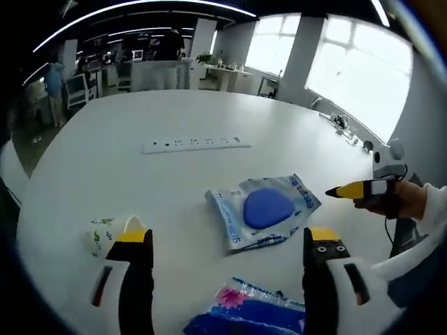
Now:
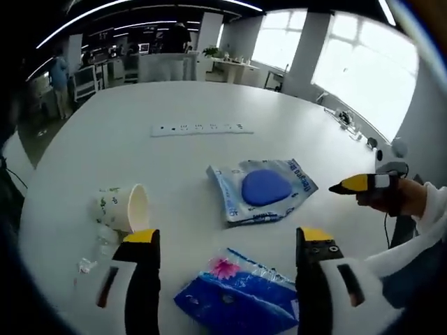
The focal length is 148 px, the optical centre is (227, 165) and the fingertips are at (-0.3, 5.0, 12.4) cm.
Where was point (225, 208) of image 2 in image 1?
[228, 235]
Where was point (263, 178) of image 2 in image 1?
[265, 197]
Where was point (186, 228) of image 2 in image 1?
[187, 258]
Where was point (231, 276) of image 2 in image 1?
[239, 304]
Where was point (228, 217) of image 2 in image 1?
[231, 245]
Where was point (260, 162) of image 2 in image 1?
[261, 180]
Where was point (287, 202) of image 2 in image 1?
[290, 222]
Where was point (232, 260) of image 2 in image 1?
[239, 289]
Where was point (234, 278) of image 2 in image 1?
[242, 306]
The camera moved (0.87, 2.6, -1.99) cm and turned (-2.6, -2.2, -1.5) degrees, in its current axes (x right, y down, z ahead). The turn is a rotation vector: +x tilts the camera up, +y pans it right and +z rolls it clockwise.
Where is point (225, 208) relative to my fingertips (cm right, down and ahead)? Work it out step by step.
In image 1: (228, 235)
Lens distortion: too large to triangulate
Depth by eye ≈ 21.2 cm
Right of the camera = (x − centre x) × depth / focal length = (225 − 227) × 21.2 / 148 = -0.3 cm
Down from the camera = (y − centre y) × depth / focal length = (208 − 165) × 21.2 / 148 = 6.2 cm
Offset = (right, down, depth) − fingertips = (-0.3, 6.2, 21.2) − (-0.3, 5.0, 12.4) = (0.0, 1.2, 8.8) cm
Between the fingers? no
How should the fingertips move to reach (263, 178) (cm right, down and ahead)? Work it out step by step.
In image 1: (265, 197)
Lens distortion: too large to triangulate
Depth by eye ≈ 28.4 cm
Right of the camera ≈ 7.1 cm
Down from the camera ≈ 2.5 cm
Offset = (right, down, depth) − fingertips = (7.1, 2.5, 28.4) − (-0.3, 5.0, 12.4) = (7.4, -2.5, 16.0) cm
Between the fingers? no
